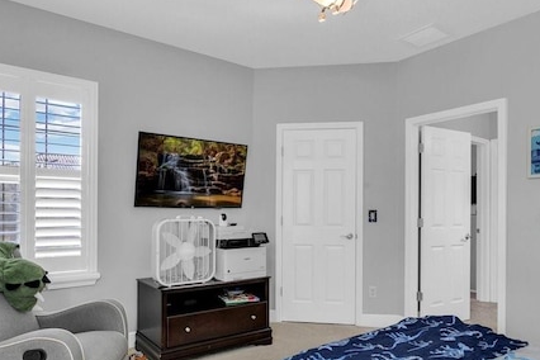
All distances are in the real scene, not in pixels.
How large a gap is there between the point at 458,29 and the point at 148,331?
3710mm

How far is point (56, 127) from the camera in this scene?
325 cm

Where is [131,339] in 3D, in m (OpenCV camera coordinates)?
(-1.23, 1.40, 3.47)

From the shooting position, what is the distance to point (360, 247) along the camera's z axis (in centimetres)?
436

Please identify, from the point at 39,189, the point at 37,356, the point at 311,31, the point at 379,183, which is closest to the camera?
the point at 37,356

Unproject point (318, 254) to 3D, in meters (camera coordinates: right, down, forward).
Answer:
(0.53, 0.81, 4.41)

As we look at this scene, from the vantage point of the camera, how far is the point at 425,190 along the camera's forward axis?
4312 mm

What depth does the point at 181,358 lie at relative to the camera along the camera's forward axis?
10.2 ft

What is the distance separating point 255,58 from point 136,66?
4.01ft

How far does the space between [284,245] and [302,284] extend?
0.47m

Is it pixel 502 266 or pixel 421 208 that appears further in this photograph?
pixel 421 208

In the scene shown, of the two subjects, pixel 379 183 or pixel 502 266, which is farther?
pixel 379 183

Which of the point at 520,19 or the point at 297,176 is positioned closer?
the point at 520,19

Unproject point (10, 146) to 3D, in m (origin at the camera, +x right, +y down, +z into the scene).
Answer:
(-1.94, -0.25, 3.03)

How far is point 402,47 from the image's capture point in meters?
4.09

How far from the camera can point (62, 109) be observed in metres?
3.30

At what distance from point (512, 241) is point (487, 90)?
4.31 feet

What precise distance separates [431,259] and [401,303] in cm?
56

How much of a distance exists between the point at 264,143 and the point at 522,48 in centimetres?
246

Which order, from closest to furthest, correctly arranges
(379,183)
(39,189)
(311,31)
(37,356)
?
(37,356)
(39,189)
(311,31)
(379,183)

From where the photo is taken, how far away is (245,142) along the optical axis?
4.47m

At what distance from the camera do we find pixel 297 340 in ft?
12.4

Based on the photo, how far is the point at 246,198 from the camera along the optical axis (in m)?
4.43
